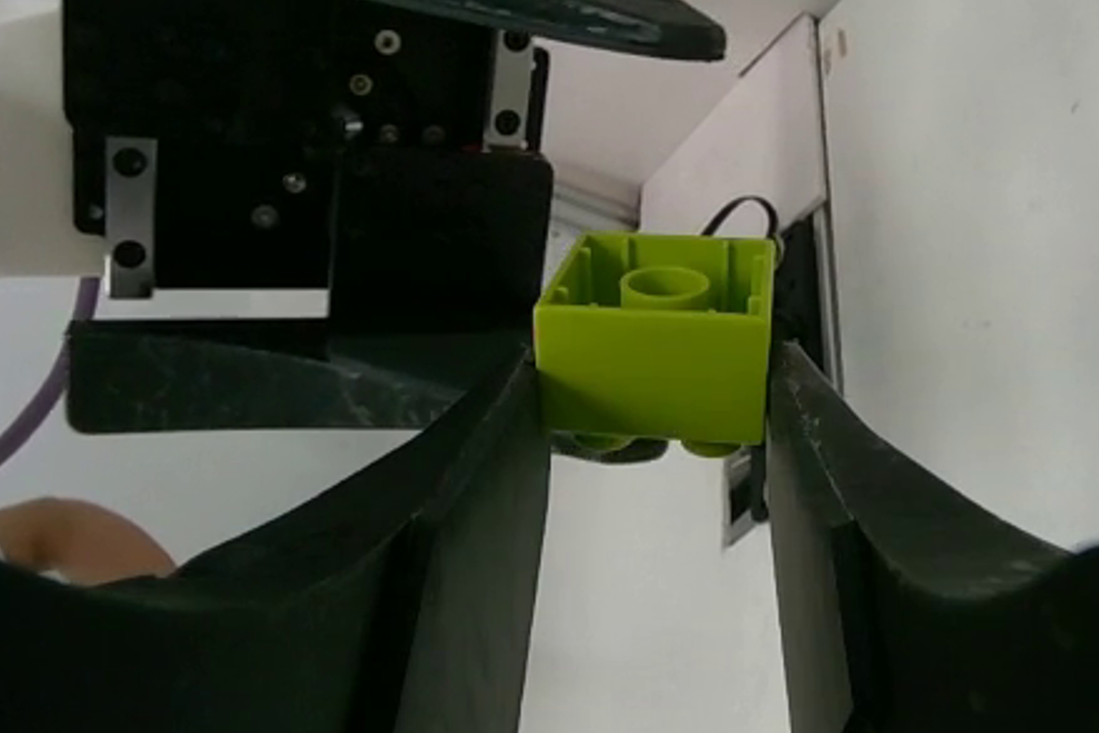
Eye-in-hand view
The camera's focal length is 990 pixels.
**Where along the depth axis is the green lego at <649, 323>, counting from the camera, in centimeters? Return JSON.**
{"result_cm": 13.1}

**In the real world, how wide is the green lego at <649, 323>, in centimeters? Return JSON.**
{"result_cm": 3.2}

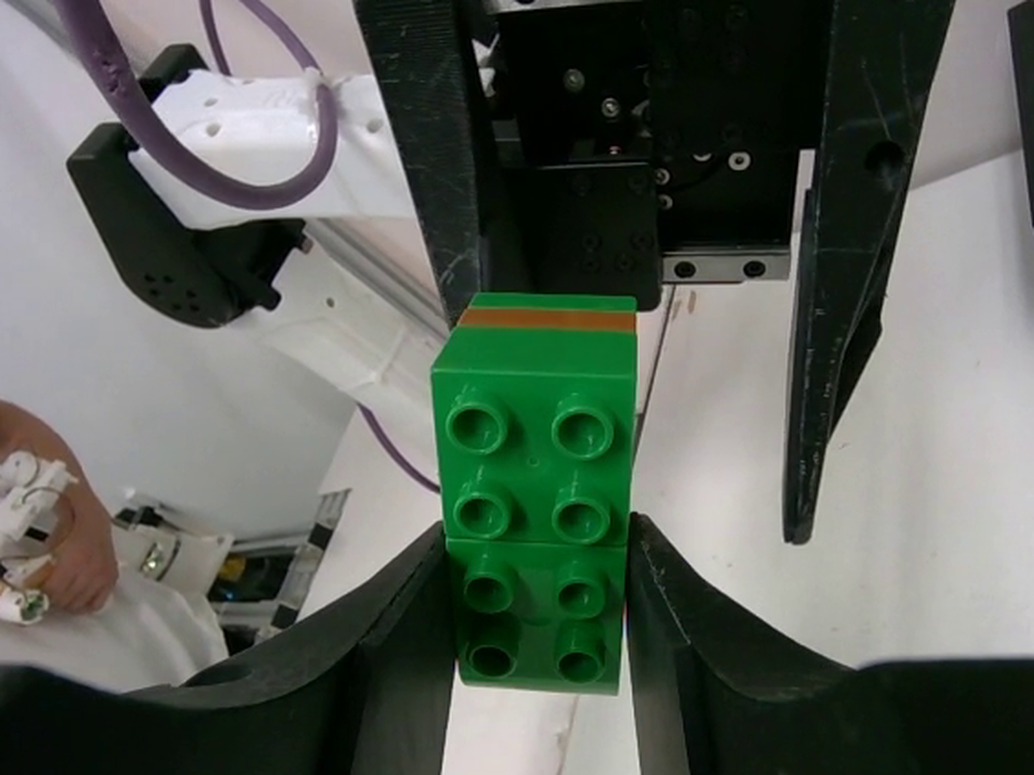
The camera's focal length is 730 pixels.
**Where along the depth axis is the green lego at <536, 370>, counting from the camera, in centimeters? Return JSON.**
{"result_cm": 11.1}

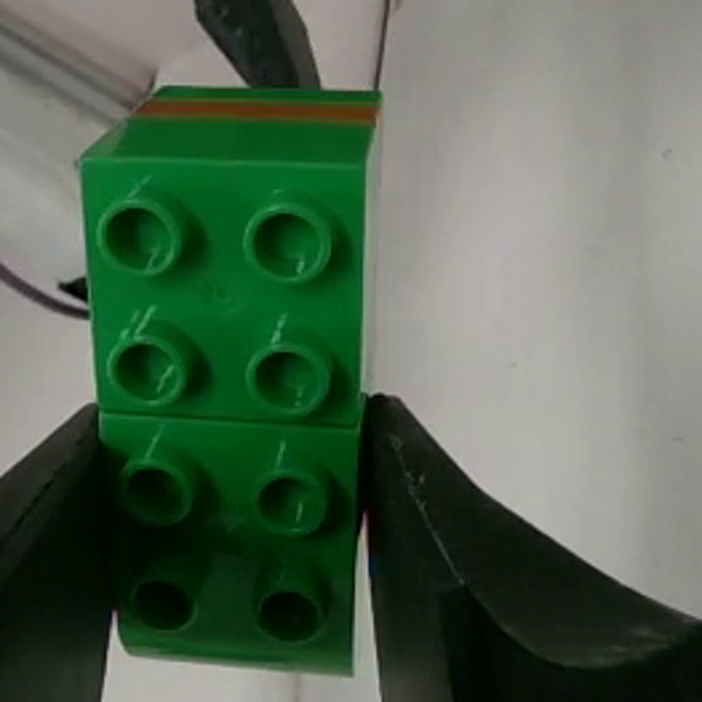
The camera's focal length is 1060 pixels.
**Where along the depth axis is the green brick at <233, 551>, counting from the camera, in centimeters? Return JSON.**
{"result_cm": 12.8}

